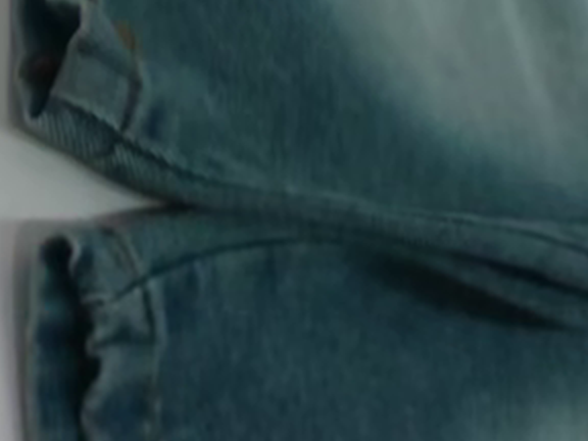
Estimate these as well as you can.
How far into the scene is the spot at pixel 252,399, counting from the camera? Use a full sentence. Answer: The distance between the lens and the spot at pixel 252,399 is 23.6 cm.
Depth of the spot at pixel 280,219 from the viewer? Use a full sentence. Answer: The spot at pixel 280,219 sits 24.3 cm from the camera.
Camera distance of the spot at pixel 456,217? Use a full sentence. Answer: Seen from the camera, the spot at pixel 456,217 lies at a depth of 26.3 cm.
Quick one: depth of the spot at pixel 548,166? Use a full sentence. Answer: Seen from the camera, the spot at pixel 548,166 lies at a depth of 34.0 cm.
